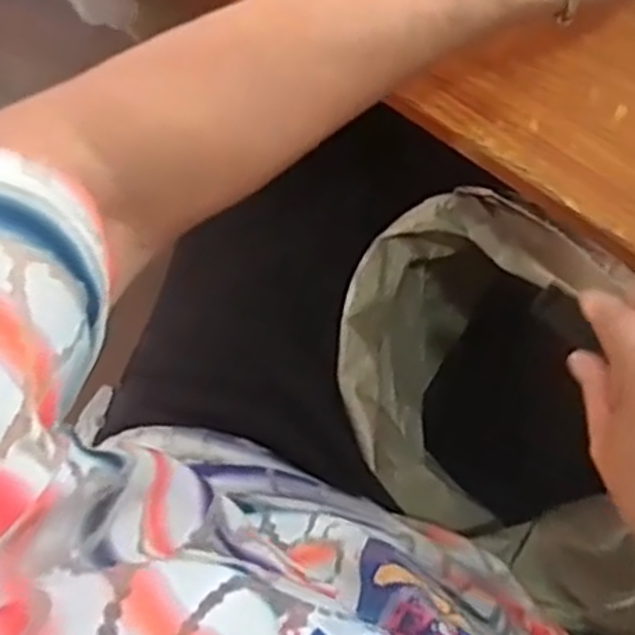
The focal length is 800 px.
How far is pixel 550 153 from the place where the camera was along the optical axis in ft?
1.381

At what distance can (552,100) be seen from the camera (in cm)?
42.4

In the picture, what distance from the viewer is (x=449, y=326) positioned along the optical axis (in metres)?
0.869

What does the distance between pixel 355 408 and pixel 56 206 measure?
30.2 cm

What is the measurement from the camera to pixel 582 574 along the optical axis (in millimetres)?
554

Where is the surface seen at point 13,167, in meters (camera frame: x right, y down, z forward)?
(-0.100, -0.052, 0.282)

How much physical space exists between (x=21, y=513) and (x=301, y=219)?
0.343 meters

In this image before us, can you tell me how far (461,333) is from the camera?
0.877 m

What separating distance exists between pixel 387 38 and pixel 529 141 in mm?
130

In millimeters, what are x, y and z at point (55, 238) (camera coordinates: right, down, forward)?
(-83, -28, 274)

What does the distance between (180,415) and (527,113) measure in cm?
29.3

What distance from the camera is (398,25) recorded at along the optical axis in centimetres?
33.0

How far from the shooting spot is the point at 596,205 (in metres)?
0.413

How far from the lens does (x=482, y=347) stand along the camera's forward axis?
86.9cm

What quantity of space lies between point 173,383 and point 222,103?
26.5 cm

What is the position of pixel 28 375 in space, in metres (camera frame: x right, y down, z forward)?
(-0.081, 0.014, 0.253)

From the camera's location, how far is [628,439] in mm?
362
